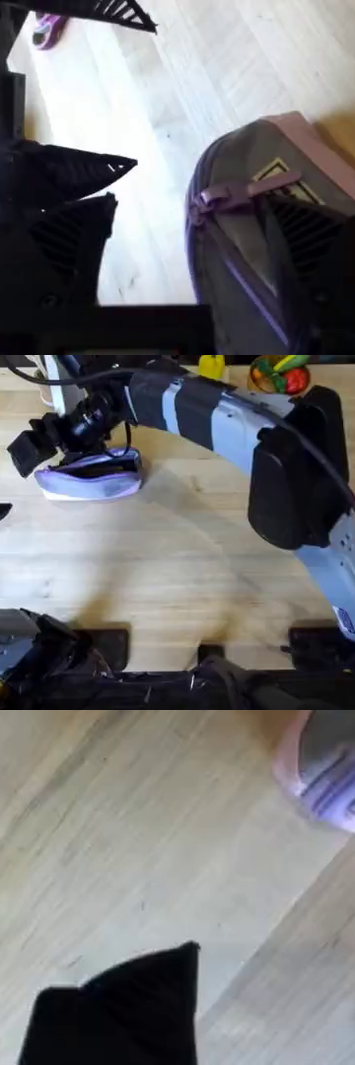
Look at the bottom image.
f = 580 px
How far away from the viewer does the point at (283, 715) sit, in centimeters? 29.0 centimeters.
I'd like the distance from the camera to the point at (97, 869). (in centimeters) 29.3 centimeters.
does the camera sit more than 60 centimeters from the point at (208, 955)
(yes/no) No.
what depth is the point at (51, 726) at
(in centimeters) 30.8 centimeters.
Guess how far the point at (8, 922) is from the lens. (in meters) 0.296 meters.
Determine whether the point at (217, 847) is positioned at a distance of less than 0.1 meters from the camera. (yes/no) No.
